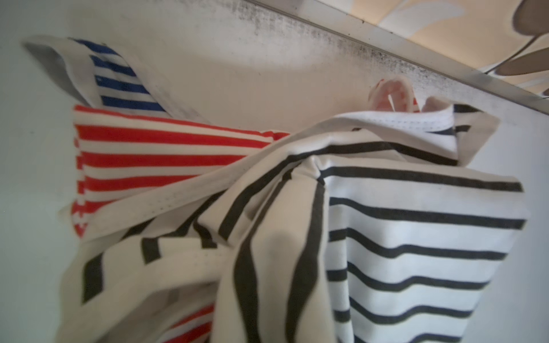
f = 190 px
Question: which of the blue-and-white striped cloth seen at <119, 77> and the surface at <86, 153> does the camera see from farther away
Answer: blue-and-white striped cloth seen at <119, 77>

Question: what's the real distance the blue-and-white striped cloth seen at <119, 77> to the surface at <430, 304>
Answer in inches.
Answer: 8.0

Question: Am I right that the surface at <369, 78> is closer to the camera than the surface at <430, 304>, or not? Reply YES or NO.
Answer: NO.

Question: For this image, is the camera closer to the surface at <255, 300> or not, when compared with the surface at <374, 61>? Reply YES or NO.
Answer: YES.

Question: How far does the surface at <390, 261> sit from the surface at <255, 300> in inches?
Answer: 2.8

